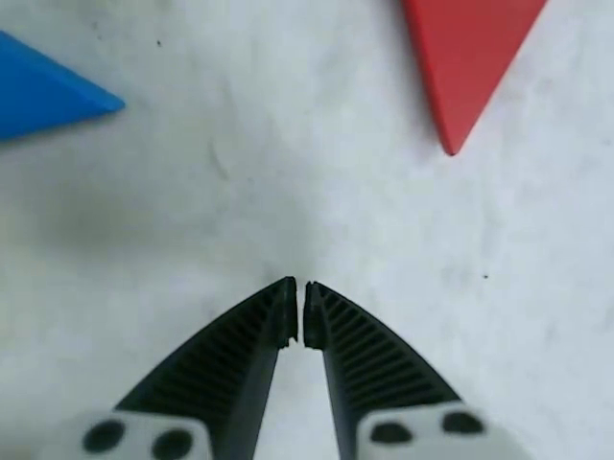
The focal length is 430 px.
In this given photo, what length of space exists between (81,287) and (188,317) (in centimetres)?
3.6

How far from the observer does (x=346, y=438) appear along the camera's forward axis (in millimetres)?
81

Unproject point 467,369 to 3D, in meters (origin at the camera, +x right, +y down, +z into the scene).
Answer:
(0.057, 0.051, 0.151)

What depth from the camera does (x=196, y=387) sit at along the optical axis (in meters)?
0.088

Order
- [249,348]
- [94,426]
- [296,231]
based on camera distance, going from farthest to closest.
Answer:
[296,231] > [249,348] > [94,426]

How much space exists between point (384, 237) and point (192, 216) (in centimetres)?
5.9

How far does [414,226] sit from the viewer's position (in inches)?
5.13

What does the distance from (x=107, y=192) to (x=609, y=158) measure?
0.471ft

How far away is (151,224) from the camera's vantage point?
134mm

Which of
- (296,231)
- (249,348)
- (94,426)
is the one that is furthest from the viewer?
(296,231)

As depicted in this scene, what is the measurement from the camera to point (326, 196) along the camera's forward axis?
0.127 metres

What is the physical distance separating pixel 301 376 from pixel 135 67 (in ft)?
0.377

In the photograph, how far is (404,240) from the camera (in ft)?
0.434

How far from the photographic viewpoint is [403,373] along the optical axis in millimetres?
91

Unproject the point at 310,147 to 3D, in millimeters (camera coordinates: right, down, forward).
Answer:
(2, -21, 122)

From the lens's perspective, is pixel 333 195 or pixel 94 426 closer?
pixel 94 426

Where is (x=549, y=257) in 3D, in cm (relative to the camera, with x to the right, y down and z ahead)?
(7.6, 1.0, 13.4)

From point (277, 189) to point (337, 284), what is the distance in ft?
0.120

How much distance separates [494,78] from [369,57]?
0.100 feet

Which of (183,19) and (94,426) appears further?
(183,19)

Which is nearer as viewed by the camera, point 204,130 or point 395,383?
point 395,383

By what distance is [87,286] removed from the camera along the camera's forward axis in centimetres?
14.4

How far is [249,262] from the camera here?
0.452ft
